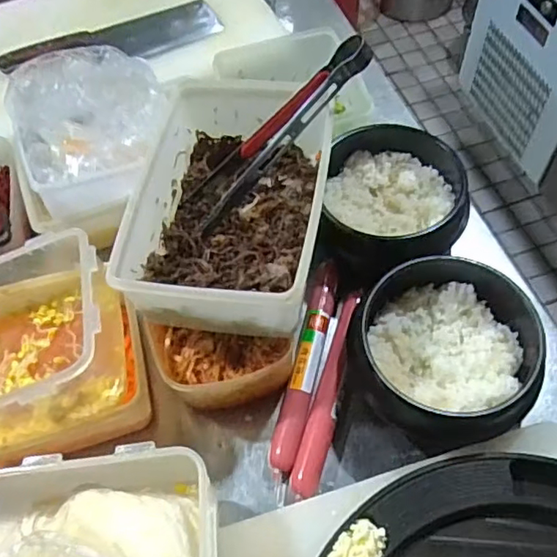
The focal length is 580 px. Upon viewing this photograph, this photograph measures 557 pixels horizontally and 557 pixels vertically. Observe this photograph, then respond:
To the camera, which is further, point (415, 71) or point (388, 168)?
point (415, 71)

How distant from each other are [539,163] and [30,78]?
118.7cm

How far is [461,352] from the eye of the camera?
1.682ft

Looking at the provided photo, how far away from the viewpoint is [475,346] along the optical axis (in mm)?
510

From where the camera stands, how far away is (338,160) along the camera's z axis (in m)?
0.607

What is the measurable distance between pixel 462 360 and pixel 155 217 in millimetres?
295

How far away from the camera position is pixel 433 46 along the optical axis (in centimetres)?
184.4

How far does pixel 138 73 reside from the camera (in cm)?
54.4

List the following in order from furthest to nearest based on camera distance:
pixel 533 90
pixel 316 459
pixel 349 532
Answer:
pixel 533 90, pixel 316 459, pixel 349 532

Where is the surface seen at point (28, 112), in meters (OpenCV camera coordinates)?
(-0.233, -0.155, 0.538)

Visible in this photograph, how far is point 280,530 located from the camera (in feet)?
1.457

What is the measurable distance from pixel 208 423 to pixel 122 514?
0.136 meters

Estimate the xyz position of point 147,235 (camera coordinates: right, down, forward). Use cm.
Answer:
(-11.0, -3.6, 48.3)

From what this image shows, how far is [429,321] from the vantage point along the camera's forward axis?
0.526 metres

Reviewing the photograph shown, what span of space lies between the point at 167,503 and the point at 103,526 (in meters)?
0.045

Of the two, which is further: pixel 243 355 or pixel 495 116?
pixel 495 116

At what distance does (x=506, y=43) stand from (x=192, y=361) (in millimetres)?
1184

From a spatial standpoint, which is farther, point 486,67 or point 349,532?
point 486,67

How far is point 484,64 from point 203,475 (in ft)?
4.375

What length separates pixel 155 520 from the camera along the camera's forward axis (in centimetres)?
39.2

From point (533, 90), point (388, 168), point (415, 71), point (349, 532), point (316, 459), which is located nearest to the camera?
point (349, 532)

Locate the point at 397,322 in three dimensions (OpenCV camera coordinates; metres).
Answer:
(0.107, 0.039, 0.520)

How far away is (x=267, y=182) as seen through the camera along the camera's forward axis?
547 mm
